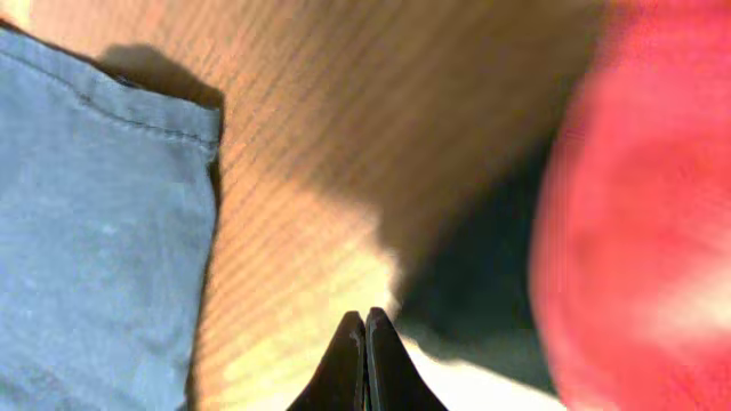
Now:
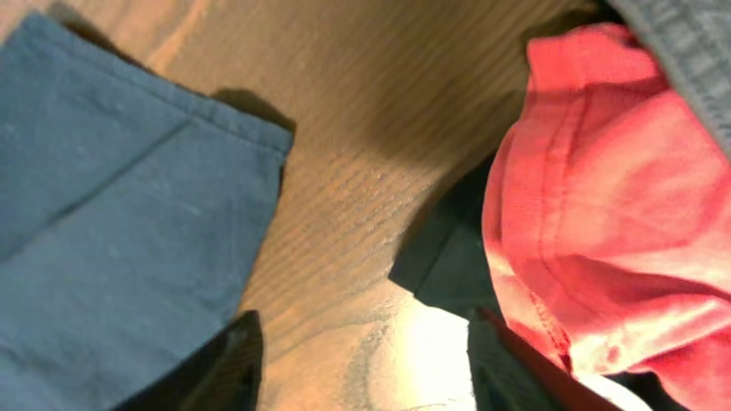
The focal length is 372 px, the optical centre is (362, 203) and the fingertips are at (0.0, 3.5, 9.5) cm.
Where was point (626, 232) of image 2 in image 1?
out of view
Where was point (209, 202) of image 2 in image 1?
[125, 217]
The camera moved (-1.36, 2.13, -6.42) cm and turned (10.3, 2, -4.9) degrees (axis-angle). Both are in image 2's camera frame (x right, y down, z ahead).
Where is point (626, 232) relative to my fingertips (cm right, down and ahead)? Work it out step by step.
Match in image 1: out of view, so can't triangulate
Depth by eye ~ 11.5 cm
Right of the camera = (x - centre x) * depth / focal length = (626 - 362) * 11.5 / 372 = 8.2 cm
Down from the camera = (y - centre y) * depth / focal length = (232 - 203) * 11.5 / 372 = 0.9 cm
Offset = (right, down, depth) - fingertips = (8.2, 0.9, 11.5) - (0.0, 3.5, 9.5) = (8.2, -2.6, 2.0) cm
Between the fingers? no
